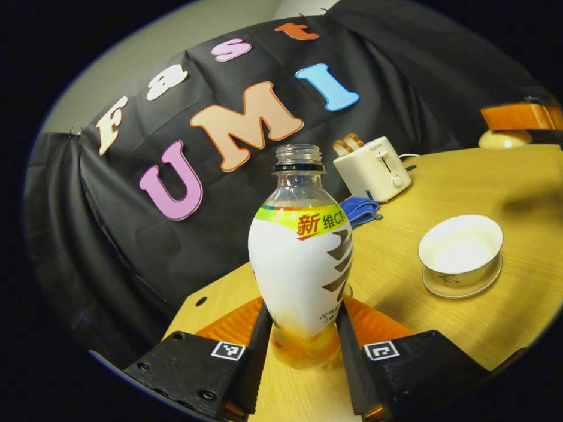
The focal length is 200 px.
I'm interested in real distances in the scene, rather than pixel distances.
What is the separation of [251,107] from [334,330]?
803 millimetres

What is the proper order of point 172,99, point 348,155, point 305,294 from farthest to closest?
point 172,99
point 348,155
point 305,294

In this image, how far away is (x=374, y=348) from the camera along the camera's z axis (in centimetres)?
5.5

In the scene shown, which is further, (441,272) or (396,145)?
(396,145)

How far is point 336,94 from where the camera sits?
0.651 meters

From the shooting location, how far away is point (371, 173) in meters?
0.411

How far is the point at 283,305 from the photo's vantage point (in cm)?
9.5

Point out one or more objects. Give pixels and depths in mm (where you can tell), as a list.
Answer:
- toaster (371, 168): 406 mm
- water bottle (302, 260)

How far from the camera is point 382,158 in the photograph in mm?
397

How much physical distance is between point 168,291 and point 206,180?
554 mm

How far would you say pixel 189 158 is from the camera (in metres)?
0.660

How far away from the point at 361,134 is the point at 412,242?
59.8 centimetres

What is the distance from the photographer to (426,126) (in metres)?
0.626

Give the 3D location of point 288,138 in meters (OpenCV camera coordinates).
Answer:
(0.020, -0.313, 0.683)

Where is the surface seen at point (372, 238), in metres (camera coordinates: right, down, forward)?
(0.162, 0.056, 0.310)

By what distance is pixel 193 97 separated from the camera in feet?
2.082

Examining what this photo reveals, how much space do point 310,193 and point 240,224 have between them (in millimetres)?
638

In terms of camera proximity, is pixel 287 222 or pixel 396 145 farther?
pixel 396 145
